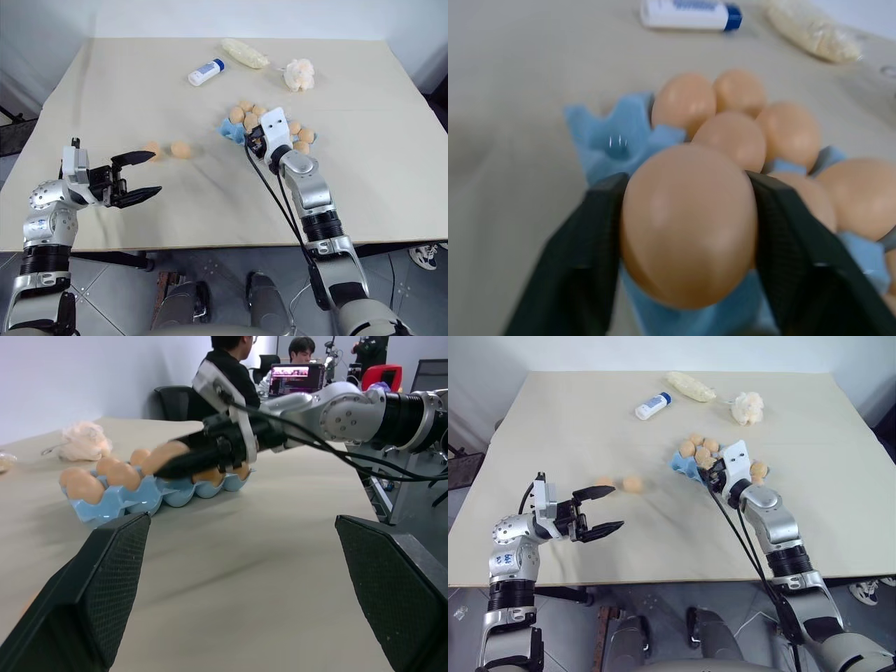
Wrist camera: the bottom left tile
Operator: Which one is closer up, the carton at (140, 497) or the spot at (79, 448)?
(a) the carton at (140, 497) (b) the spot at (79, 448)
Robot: (a)
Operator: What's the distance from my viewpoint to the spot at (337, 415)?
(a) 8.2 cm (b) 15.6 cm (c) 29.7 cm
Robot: (c)
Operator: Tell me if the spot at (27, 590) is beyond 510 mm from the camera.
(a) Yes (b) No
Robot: (b)
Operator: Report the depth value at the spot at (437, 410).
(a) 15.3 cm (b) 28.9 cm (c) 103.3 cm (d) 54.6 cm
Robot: (b)
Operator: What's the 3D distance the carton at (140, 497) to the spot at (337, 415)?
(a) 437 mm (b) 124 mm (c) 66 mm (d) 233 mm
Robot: (d)
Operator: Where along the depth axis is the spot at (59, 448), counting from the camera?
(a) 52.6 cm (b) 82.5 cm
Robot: (a)
